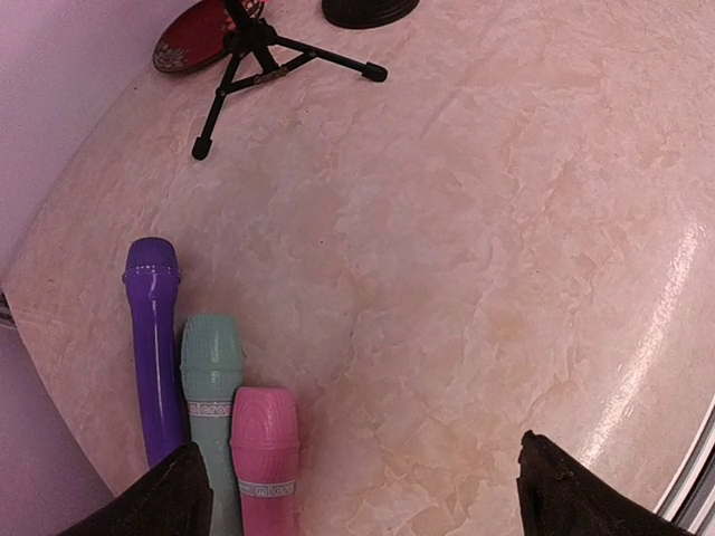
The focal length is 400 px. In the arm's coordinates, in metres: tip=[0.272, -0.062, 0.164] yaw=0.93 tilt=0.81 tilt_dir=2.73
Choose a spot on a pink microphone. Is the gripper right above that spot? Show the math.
Pink microphone: at (264, 430)
Going straight down, the gripper lands at: (421, 422)
Offset right in the picture ~ -0.090 m
Offset up in the picture ~ -0.003 m
Picture right, in the arm's axes = (cos(yaw), sin(yaw)) = (cos(0.93), sin(0.93)) = (0.598, 0.802)
Picture up, in the arm's axes = (-sin(yaw), cos(yaw)) = (-0.802, 0.598)
Move = offset right * picture right + offset up * picture up = -0.090 * (0.598, 0.802) + (-0.003) * (-0.802, 0.598) = (-0.051, -0.074) m
Target = tip + move = (0.272, -0.062) + (-0.051, -0.074) = (0.221, -0.136) m
Distance to move = sqrt((-0.051)**2 + (-0.074)**2) = 0.090 m
Lined up (within 0.02 m)? 0.090 >= 0.02, so no
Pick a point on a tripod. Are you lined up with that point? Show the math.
Tripod: at (251, 38)
Going straight down, the gripper lands at: (421, 422)
Offset right in the picture ~ -0.109 m
Offset up in the picture ~ 0.299 m
Picture right, in the arm's axes = (cos(yaw), sin(yaw)) = (cos(0.93), sin(0.93)) = (0.598, 0.802)
Picture up, in the arm's axes = (-sin(yaw), cos(yaw)) = (-0.802, 0.598)
Move = offset right * picture right + offset up * picture up = -0.109 * (0.598, 0.802) + 0.299 * (-0.802, 0.598) = (-0.305, 0.091) m
Target = tip + move = (0.272, -0.062) + (-0.305, 0.091) = (-0.033, 0.029) m
Distance to move = sqrt((-0.305)**2 + 0.091**2) = 0.318 m
Lined up (within 0.02 m)? 0.318 >= 0.02, so no
